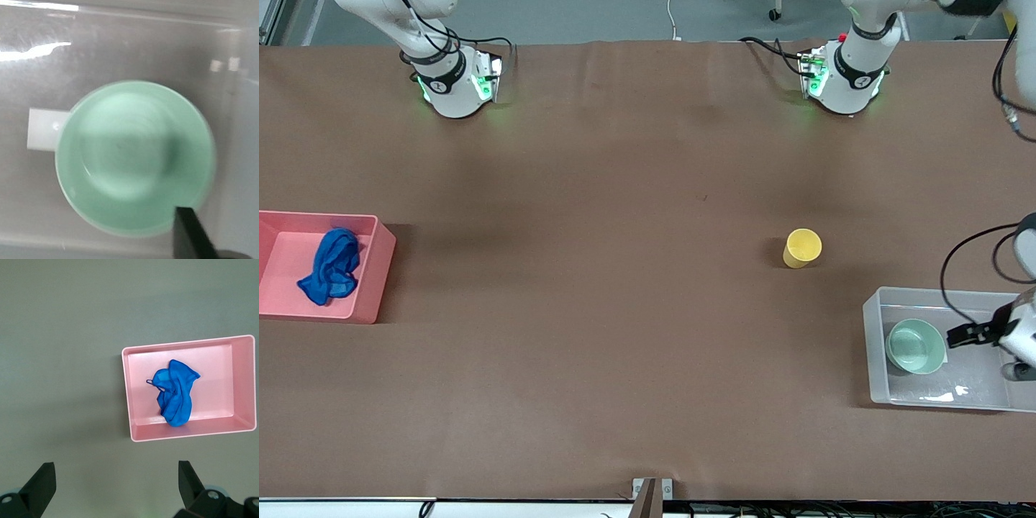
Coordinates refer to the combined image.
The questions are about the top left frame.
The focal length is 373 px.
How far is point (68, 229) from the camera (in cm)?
33.8
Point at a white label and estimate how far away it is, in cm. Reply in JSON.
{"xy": [40, 130], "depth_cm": 32.6}
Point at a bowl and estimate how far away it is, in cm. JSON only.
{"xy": [135, 155], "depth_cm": 33.0}
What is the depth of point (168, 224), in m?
0.29
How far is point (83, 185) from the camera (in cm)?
31.7
